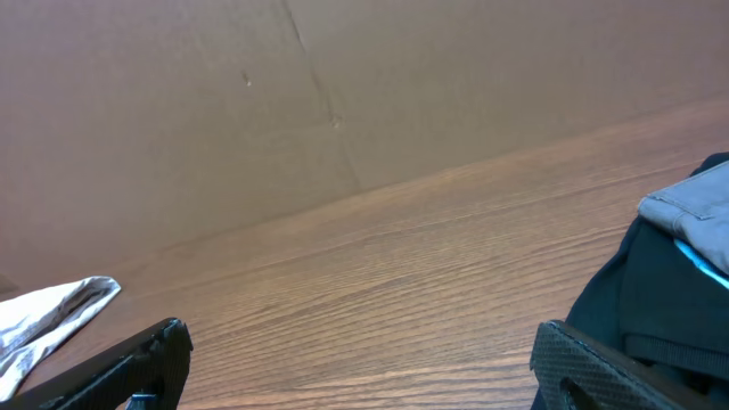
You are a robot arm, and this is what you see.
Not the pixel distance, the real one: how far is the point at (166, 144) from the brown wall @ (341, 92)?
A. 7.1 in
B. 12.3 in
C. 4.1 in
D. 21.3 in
B
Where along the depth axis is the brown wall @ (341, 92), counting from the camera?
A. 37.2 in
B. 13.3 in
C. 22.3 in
C
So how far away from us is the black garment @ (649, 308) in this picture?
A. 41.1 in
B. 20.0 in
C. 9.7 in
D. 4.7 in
C
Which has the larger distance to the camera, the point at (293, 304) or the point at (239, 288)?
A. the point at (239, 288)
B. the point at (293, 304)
A
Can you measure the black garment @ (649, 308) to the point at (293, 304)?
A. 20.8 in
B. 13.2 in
B
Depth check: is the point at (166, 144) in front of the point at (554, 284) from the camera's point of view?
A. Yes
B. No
B
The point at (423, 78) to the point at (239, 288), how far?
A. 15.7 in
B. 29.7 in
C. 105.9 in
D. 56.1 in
A
